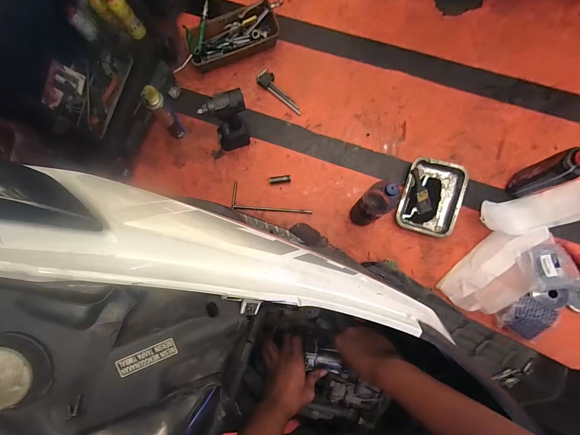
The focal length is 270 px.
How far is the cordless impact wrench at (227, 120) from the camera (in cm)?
93.2
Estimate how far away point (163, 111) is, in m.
0.92
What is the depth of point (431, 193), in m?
0.92
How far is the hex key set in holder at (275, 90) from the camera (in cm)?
104.1
